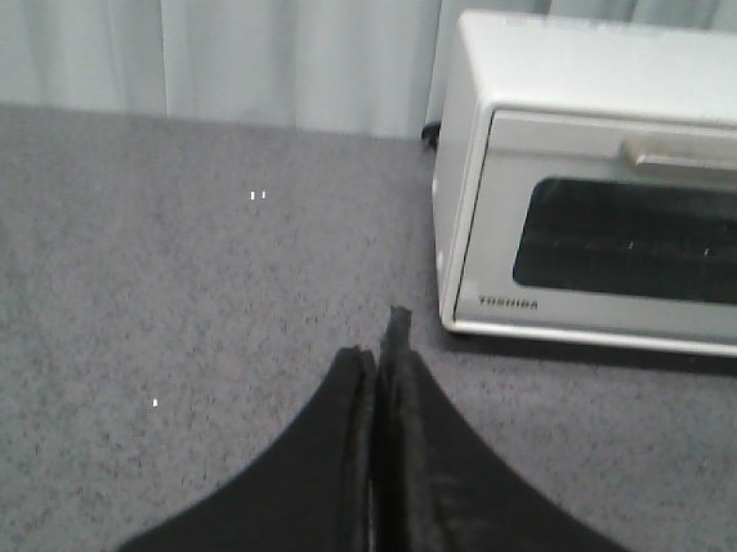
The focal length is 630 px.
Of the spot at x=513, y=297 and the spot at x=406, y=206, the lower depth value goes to the spot at x=513, y=297.
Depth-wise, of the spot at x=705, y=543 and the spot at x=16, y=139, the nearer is the spot at x=705, y=543.
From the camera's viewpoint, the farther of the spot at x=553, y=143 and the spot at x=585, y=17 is the spot at x=585, y=17.
